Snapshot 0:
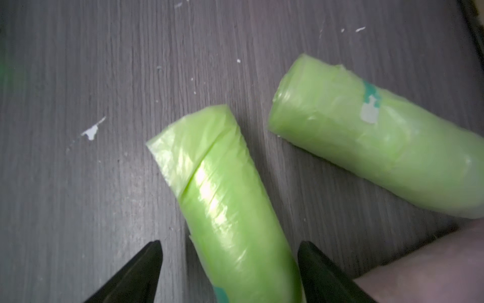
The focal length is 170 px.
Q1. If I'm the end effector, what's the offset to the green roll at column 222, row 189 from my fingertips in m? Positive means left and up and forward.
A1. (+0.006, +0.035, +0.005)

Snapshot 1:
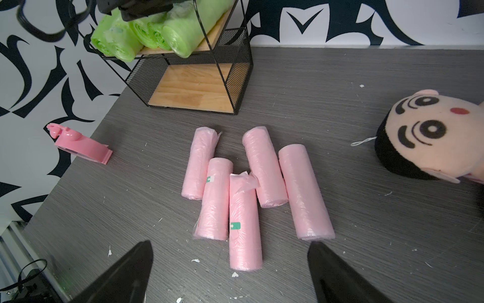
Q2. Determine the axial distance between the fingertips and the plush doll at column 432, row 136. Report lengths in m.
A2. 0.126

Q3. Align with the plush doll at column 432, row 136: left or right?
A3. right

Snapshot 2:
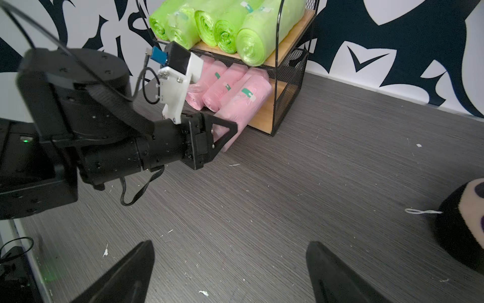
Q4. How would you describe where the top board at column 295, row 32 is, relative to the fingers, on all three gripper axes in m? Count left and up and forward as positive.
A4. (-0.101, +0.129, +0.270)

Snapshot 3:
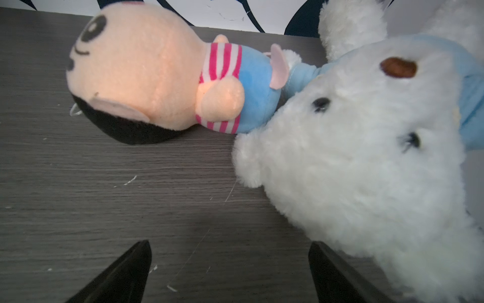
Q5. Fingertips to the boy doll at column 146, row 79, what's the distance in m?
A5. 0.106

